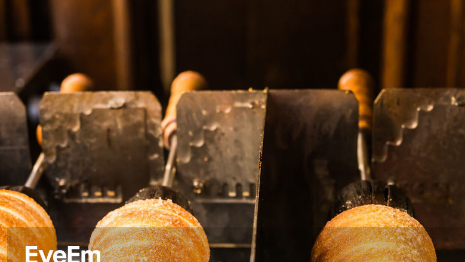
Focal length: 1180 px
range to the turned wooden handle at (174, 97):
116 centimetres
the metal bracket at (221, 160) to the surface at (460, 4) dist:
69 centimetres
further back: the metal bracket at (221, 160) or the surface at (406, 240):
the metal bracket at (221, 160)
closer to camera (the surface at (228, 106) vs the surface at (385, 229)):
the surface at (385, 229)
the surface at (460, 4) observed depth:
154 centimetres
distance between the turned wooden handle at (174, 97) and the surface at (385, 229):
38 centimetres
